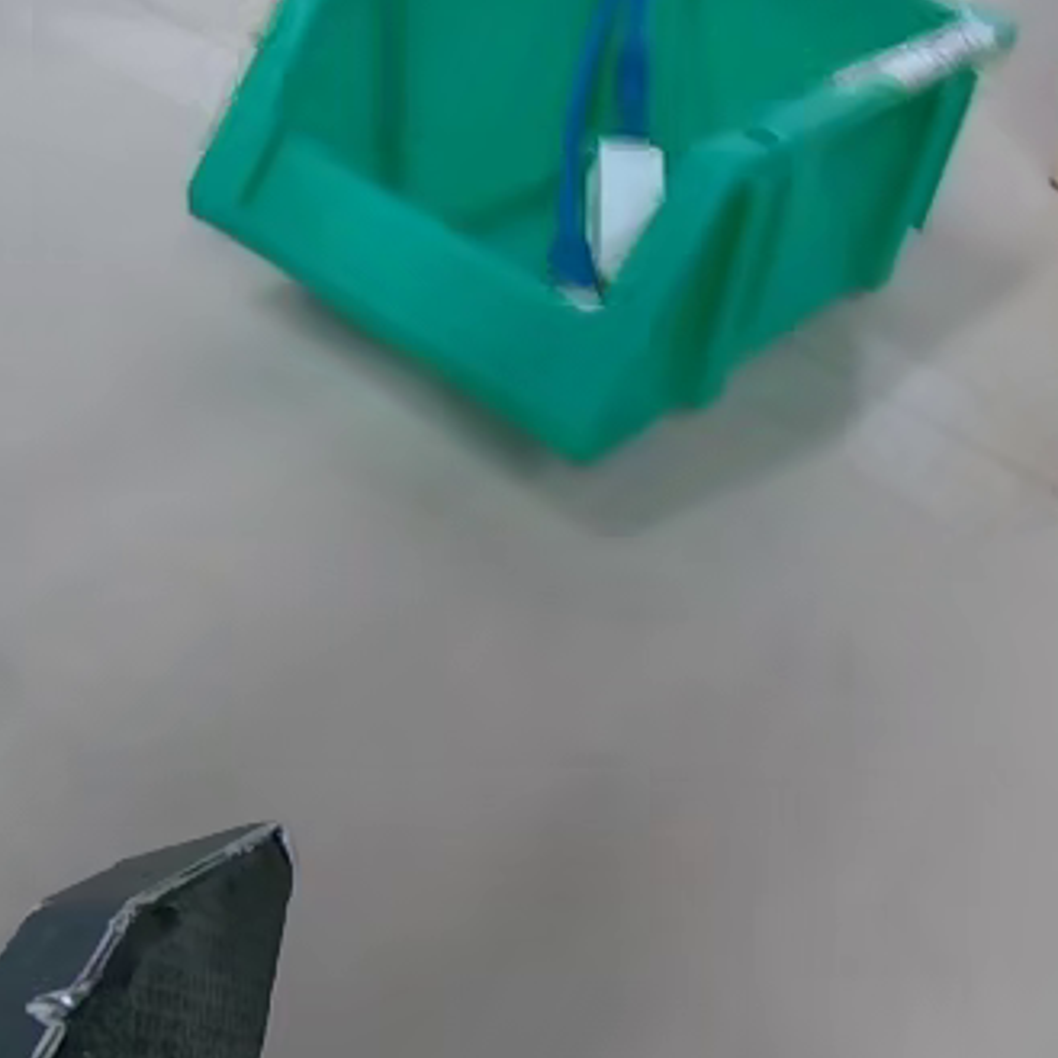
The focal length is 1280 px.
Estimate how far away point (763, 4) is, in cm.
34.6
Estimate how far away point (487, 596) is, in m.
0.270
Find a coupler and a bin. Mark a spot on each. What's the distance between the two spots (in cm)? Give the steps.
Coupler: pixel (622, 184), depth ≈ 32.5 cm
Bin: pixel (557, 348), depth ≈ 26.6 cm
Offset in the image plane ≈ 6.1 cm
Depth offset = 32.5 - 26.6 = 5.9 cm
Distance = sqrt(offset in the image plane^2 + depth offset^2) = sqrt(6.1^2 + 5.9^2) = 8.5 cm
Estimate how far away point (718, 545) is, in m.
0.291
